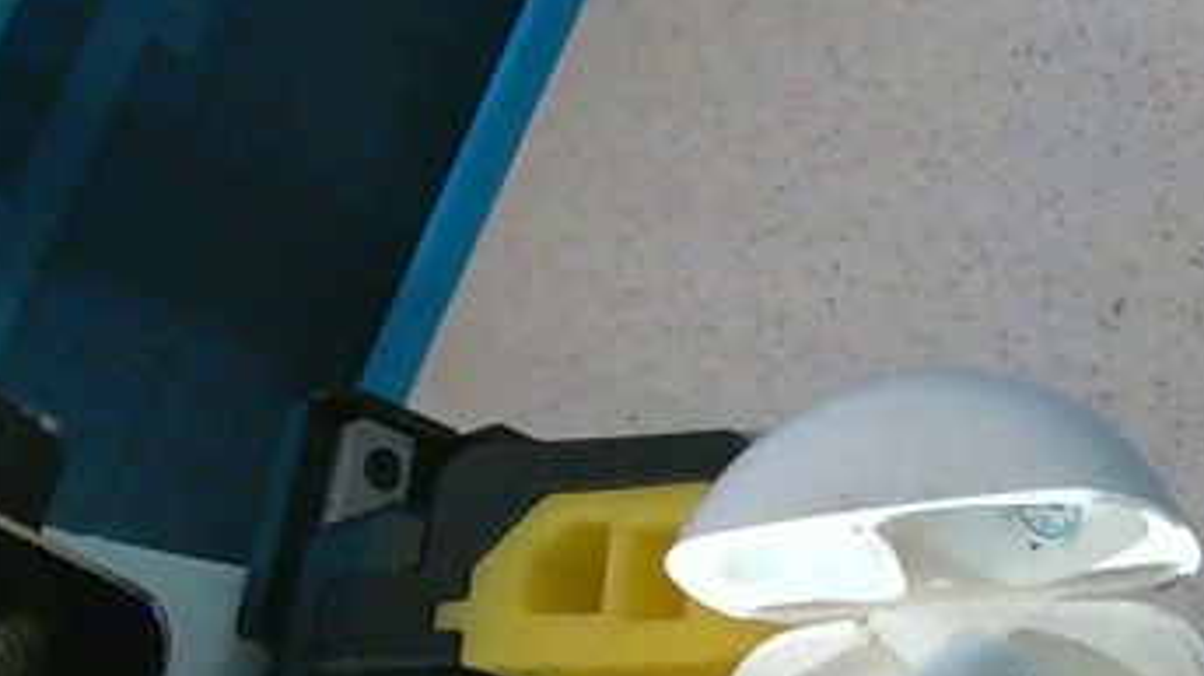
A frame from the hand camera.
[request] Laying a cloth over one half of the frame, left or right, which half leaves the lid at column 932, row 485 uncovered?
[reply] Left.
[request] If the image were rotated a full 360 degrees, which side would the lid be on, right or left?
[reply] Right.
